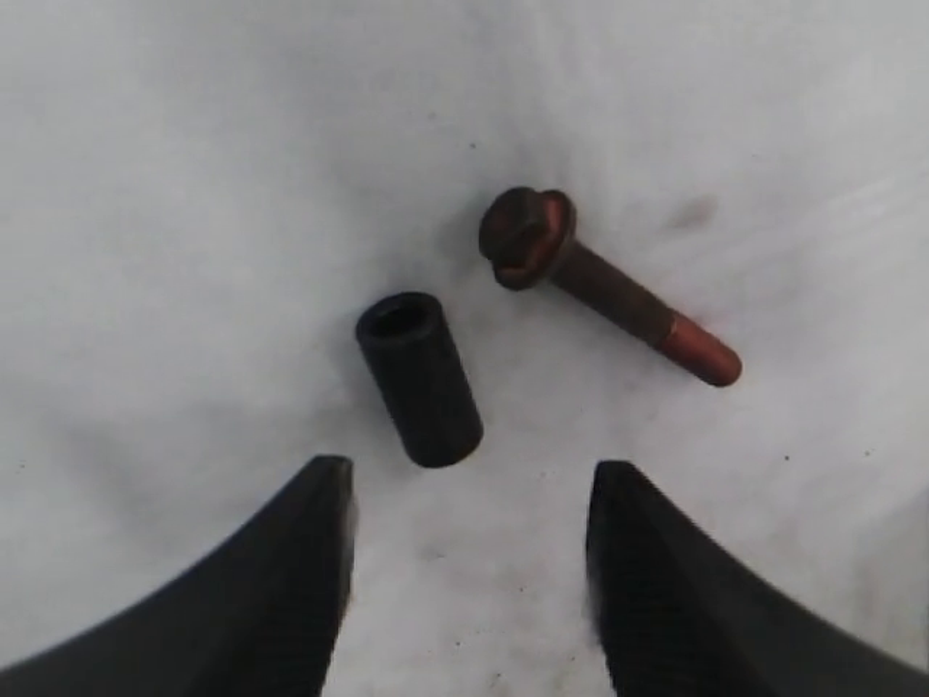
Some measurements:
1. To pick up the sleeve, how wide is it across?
17 millimeters.
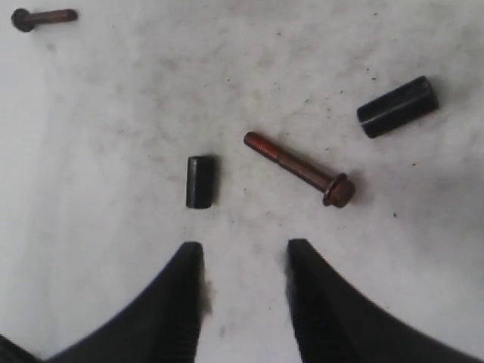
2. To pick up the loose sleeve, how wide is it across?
19 millimeters.
